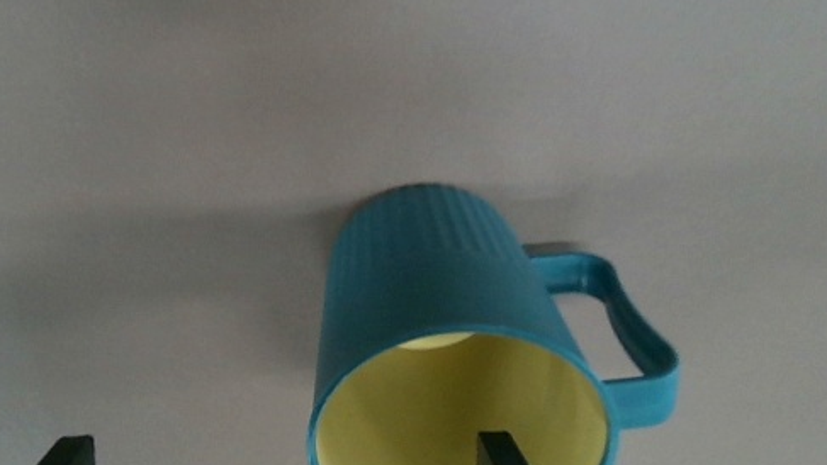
1. Relative to the TCP, is the cup seen at (462,375) off to the right? Reply YES or NO.
YES
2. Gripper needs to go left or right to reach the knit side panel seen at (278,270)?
not in frame
